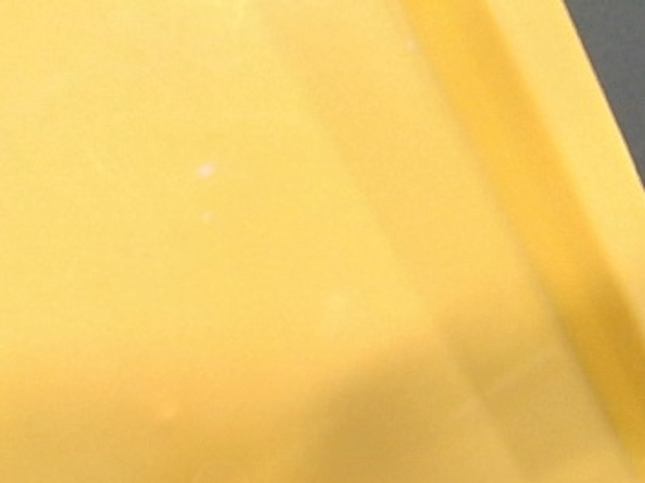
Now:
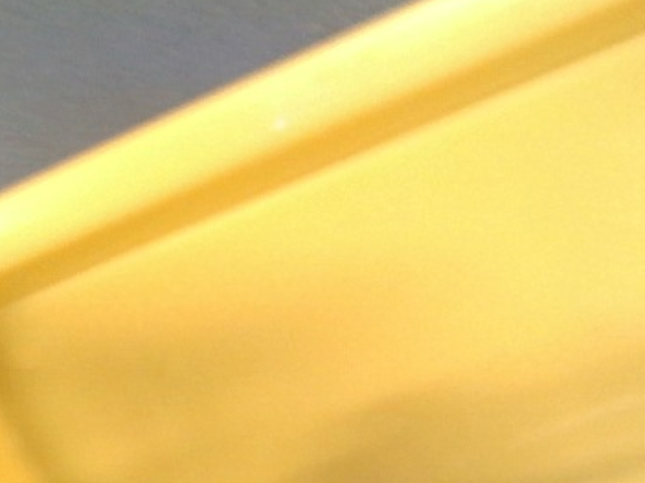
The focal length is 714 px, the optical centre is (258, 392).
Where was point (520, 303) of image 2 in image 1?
[57, 42]
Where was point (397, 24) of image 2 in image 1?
out of view
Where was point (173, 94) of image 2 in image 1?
out of view
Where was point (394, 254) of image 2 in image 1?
out of view
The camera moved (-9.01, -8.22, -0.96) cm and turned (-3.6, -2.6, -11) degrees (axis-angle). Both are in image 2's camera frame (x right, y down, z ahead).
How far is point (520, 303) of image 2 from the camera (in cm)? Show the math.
Same point in image 1: (57, 42)
Lens distortion: small
Without the rotation = (57, 42) rotated by (3.6, 2.6, 11) degrees = (161, -42)
Parallax in x = 161 − 520 = -359 px
Pixels from centre = 161 − 258 = -97 px
Depth = (focal length × move right − pixels from centre × move ahead) / parallax = (714 × (-9.01) − (-97) × (-0.96)) / (-359) = (-6433.14 − 93.12) / (-359) = -6526.26 / (-359) = 18.2 cm
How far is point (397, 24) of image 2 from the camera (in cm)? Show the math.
Same point in image 1: out of view, so can't triangulate
Estimated depth ≈ 14.4 cm
